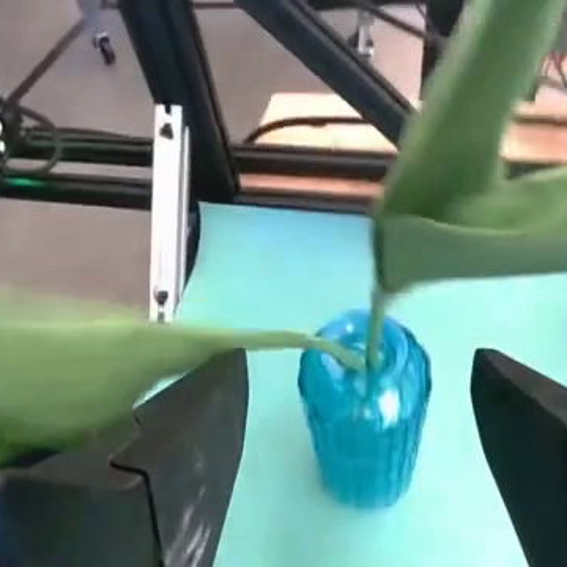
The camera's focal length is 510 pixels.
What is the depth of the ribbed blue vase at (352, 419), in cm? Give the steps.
Real size ~ 4.9 cm
Opposite edges: (310, 430), (428, 402)
Size in the image = sqrt((428 - 310)**2 + (430 - 402)**2) = 121 px
Distance = focal length * real size / size in the image = 510 * 4.9 / 121 = 20.7 cm
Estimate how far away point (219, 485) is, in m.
0.084
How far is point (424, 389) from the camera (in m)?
0.199
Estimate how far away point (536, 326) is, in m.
0.326
